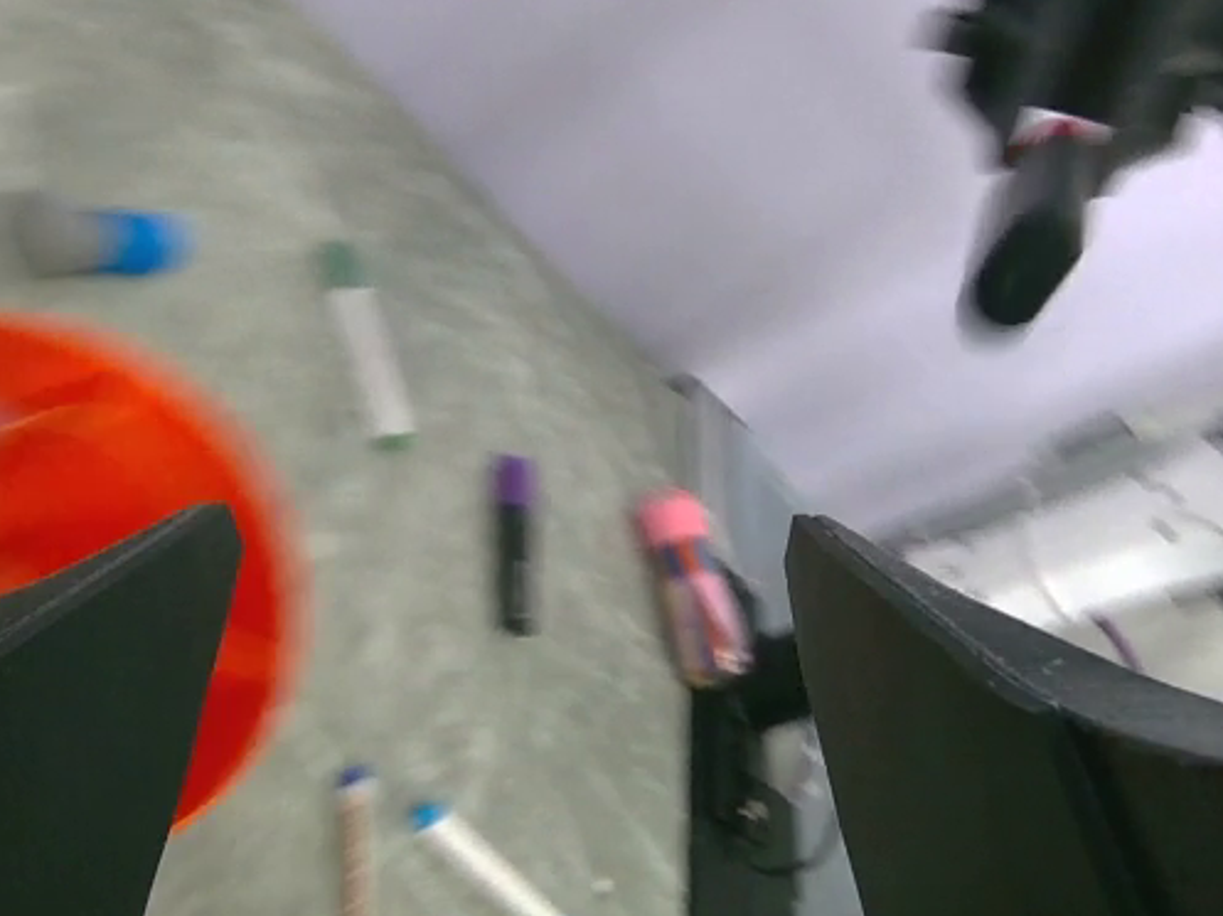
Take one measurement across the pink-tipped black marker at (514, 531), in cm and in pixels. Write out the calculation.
Physical span ~ 10.3 cm
Endpoints: (514, 456), (514, 631)
Apparent span = 631 - 456 = 175 px
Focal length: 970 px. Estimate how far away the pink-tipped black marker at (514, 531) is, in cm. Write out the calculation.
Depth = focal length * physical span / apparent span = 970 * 10.3 / 175 = 57.1 cm
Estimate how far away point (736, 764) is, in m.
0.629
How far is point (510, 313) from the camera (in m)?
0.661
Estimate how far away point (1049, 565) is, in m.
0.527
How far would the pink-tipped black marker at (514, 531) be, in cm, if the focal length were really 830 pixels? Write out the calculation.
Depth = focal length * physical span / apparent span = 830 * 10.3 / 175 = 48.9 cm
